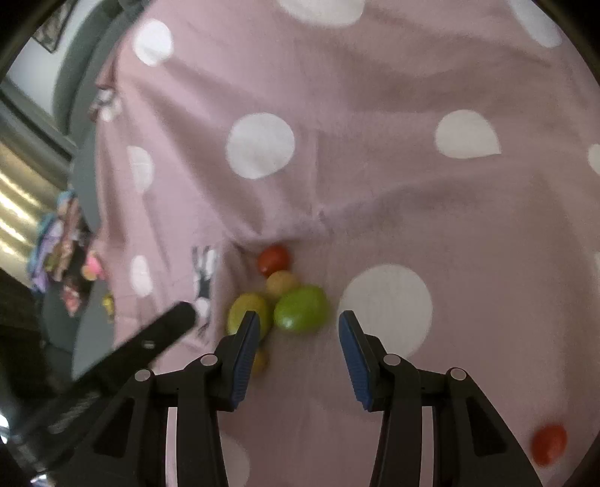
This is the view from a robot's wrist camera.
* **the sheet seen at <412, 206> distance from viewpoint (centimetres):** 14.9
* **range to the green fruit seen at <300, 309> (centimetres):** 14.9
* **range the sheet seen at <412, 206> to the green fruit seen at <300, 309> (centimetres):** 10.7
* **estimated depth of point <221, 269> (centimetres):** 19.5
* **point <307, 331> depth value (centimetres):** 16.7
